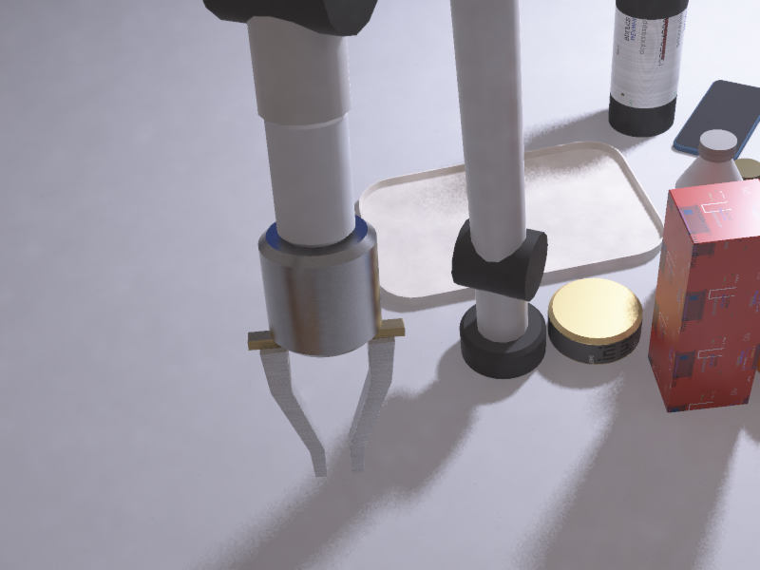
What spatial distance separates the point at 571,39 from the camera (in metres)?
1.266

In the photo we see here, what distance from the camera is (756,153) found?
1045mm

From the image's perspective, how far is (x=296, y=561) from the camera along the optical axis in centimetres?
74.3

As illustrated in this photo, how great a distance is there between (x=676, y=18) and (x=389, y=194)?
0.359 metres

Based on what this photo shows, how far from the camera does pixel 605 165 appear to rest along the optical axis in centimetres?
105.5

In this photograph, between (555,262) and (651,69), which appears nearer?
(555,262)

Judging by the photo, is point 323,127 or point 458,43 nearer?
point 323,127

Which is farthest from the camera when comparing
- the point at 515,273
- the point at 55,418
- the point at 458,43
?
the point at 55,418

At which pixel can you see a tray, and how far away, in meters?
(560,203), 1.017 meters

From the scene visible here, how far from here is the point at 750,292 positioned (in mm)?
708

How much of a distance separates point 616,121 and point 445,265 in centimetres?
30.1

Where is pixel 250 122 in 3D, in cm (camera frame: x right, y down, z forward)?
(-16.7, -21.0, 120.9)

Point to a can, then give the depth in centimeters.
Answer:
(595,321), 84.4 centimeters

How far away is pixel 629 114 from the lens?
107.6 cm

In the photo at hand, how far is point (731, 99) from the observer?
3.643 feet

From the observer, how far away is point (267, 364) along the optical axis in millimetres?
522

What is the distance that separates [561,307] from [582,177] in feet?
0.785

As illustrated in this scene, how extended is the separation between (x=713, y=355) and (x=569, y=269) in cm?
20.6

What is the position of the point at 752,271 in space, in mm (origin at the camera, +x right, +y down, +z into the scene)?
(276, -10, 693)
